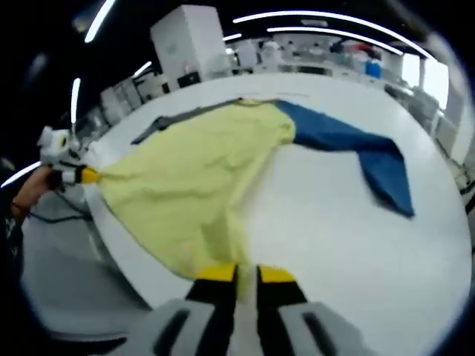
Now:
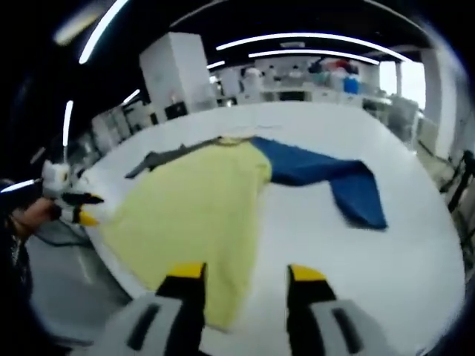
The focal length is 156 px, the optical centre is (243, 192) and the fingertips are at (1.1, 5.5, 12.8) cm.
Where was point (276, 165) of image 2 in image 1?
[300, 128]
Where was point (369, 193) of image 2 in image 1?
[398, 175]
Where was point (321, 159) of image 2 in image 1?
[349, 129]
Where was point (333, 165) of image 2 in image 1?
[362, 137]
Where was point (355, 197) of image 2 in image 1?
[384, 175]
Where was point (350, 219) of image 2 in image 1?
[377, 197]
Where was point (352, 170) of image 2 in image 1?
[382, 146]
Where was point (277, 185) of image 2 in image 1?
[300, 146]
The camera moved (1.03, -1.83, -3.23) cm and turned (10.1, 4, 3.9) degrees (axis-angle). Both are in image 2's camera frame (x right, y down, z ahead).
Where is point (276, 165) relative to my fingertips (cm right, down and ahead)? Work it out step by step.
Match in image 1: (300, 128)
Lens distortion: too large to triangulate
Depth: about 29.3 cm
Right of the camera = (x - centre x) * depth / focal length = (276 - 243) * 29.3 / 156 = 6.2 cm
Down from the camera = (y - centre y) * depth / focal length = (165 - 192) * 29.3 / 156 = -5.1 cm
Offset = (right, down, depth) - fingertips = (6.2, -5.1, 29.3) - (1.1, 5.5, 12.8) = (5.1, -10.6, 16.5) cm
Is that point where the fingertips would close? no
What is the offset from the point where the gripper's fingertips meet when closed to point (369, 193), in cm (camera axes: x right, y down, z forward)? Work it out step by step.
Match in image 1: (398, 175)
Lens distortion: too large to triangulate
Depth: about 19.5 cm
Right of the camera: about 20.6 cm
Down from the camera: about 0.3 cm
Offset = (right, down, depth) - fingertips = (20.6, 0.3, 19.5) - (1.1, 5.5, 12.8) = (19.5, -5.2, 6.7) cm
Is that point where the fingertips would close? no
